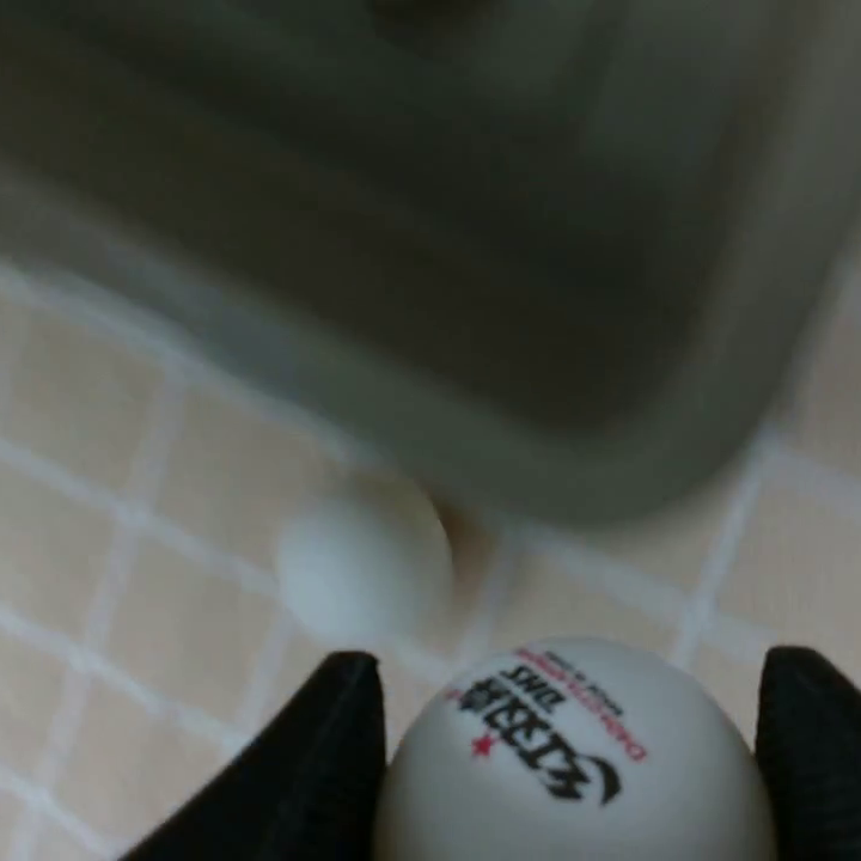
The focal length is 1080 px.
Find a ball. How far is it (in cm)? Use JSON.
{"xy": [575, 757], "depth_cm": 9.4}
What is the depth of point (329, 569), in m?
0.25
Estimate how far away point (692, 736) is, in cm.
10.0
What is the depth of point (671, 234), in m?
0.26
